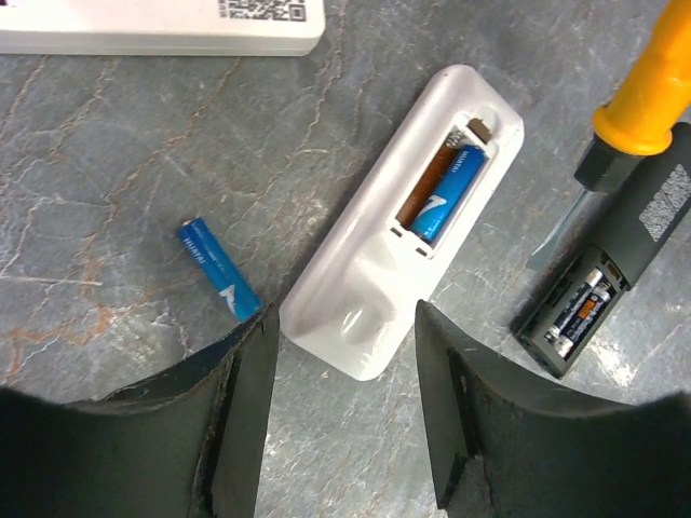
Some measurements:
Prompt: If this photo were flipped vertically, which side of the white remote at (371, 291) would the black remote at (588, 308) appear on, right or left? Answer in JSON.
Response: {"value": "right"}

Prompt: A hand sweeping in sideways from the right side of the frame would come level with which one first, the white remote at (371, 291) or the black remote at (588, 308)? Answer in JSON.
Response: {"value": "the black remote"}

